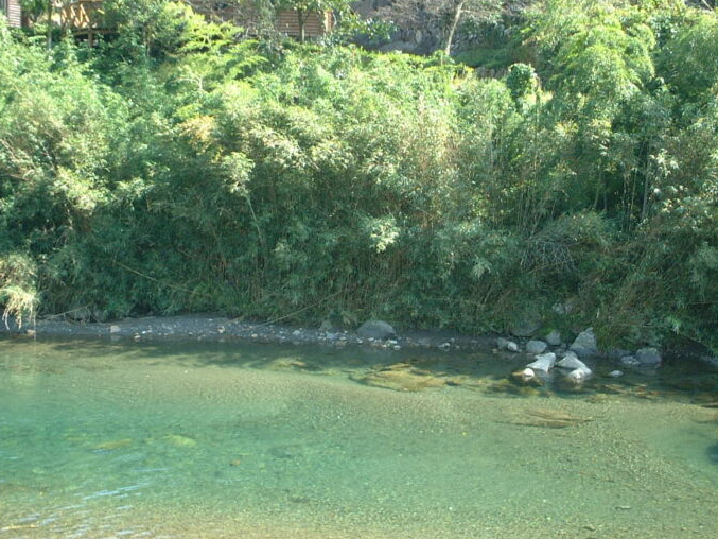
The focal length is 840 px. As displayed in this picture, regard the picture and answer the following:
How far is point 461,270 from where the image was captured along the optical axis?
48.2 feet

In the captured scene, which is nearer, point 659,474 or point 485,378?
point 659,474

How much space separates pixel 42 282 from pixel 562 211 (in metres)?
9.62

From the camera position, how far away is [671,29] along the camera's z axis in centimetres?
1531

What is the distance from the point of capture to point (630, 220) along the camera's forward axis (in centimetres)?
1412

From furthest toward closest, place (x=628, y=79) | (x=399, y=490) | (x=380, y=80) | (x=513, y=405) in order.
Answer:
(x=380, y=80), (x=628, y=79), (x=513, y=405), (x=399, y=490)

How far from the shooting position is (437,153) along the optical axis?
48.3ft

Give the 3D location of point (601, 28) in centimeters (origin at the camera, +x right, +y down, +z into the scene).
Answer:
(404, -401, 1407)

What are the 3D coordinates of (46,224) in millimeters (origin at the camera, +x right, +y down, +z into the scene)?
(-5954, -856, 16091)

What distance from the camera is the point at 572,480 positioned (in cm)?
872

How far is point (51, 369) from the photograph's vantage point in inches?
515

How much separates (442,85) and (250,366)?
7.10 m

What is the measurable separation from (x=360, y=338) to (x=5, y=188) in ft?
23.4

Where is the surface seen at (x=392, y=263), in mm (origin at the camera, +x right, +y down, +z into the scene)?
(611, -103, 15181)

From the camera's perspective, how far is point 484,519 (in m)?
7.78

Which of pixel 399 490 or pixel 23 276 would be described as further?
pixel 23 276

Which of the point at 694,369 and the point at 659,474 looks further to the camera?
the point at 694,369

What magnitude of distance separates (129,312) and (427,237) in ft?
19.5

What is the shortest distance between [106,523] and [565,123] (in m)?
10.1

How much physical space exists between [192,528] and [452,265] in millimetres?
7786

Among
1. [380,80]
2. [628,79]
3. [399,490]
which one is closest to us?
[399,490]

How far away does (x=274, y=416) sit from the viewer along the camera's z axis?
10856 millimetres

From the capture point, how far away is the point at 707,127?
42.2 feet
